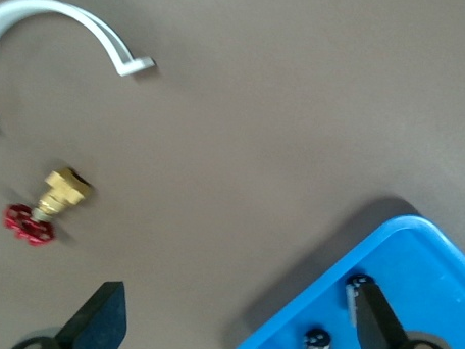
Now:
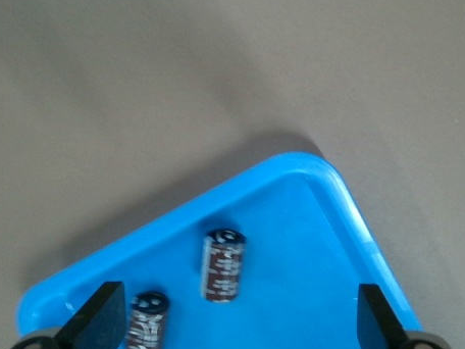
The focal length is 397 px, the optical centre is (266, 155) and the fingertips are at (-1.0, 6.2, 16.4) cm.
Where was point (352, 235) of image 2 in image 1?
[460, 269]
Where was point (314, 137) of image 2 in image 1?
[406, 197]
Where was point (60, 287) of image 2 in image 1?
[255, 344]
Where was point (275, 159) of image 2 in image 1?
[388, 223]
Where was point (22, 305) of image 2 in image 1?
out of view
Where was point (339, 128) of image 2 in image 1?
[423, 187]
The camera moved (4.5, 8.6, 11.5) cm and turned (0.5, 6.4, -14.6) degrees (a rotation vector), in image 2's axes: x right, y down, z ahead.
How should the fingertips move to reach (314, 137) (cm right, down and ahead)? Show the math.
In image 1: (406, 197)
Lens distortion: small
With the camera's turn undone = (406, 197) rotated by (-0.5, -6.4, 14.6) degrees = (344, 227)
Parallax in y = 227 − 137 = 90 px
Pixels from centre = 227 − 155 = 72 px
Depth = (focal length × move down − pixels from centre × move ahead) / parallax = (397 × 8.6 − 72 × 11.5) / 90 = (3414.2 − 828) / 90 = 2586.2 / 90 = 28.7 cm
Right of the camera = (x − centre x) × depth / focal length = (314 − 266) × 28.7 / 397 = 3.5 cm
Down from the camera = (y − centre y) × depth / focal length = (137 − 155) × 28.7 / 397 = -1.3 cm
Offset = (right, down, depth) − fingertips = (3.5, -1.3, 28.7) − (-1.0, 6.2, 16.4) = (4.5, -7.5, 12.3) cm
Between the fingers? no
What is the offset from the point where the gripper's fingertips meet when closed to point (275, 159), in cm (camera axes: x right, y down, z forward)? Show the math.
In image 1: (388, 223)
Lens distortion: small
With the camera's turn undone = (388, 223) rotated by (-0.5, -6.4, 14.6) degrees = (321, 247)
Parallax in y = 247 − 159 = 88 px
Pixels from centre = 247 − 155 = 92 px
Depth = (focal length × move down − pixels from centre × move ahead) / parallax = (397 × 8.6 − 92 × 11.5) / 88 = (3414.2 − 1058) / 88 = 2356.2 / 88 = 26.8 cm
Right of the camera = (x − centre x) × depth / focal length = (275 − 266) × 26.8 / 397 = 0.6 cm
Down from the camera = (y − centre y) × depth / focal length = (159 − 155) × 26.8 / 397 = 0.3 cm
Offset = (right, down, depth) − fingertips = (0.6, 0.3, 26.8) − (-1.0, 6.2, 16.4) = (1.6, -5.9, 10.4) cm
Between the fingers? no
